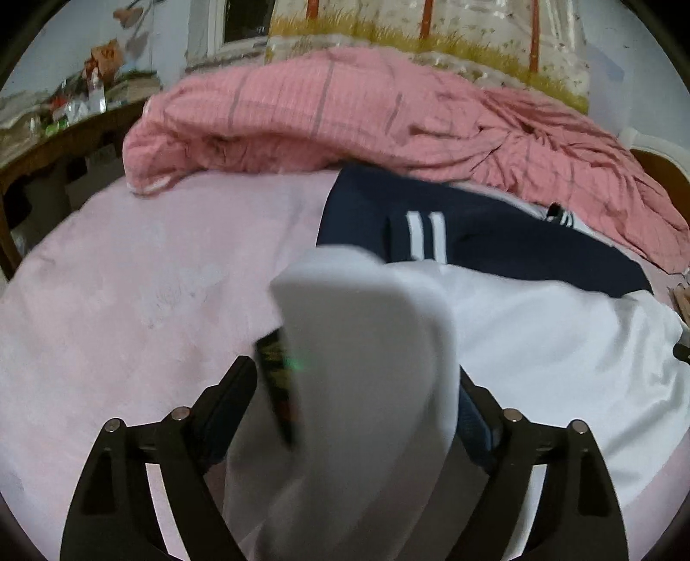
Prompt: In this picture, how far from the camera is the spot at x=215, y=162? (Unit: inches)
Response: 14.1 in

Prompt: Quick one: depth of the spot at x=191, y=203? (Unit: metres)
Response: 0.288 m

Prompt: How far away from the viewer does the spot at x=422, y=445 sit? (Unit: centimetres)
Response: 8.9 cm

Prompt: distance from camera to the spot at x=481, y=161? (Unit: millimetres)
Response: 389 mm

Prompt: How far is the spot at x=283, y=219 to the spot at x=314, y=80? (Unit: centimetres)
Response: 21.3 cm

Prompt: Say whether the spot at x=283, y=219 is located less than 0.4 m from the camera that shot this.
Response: Yes

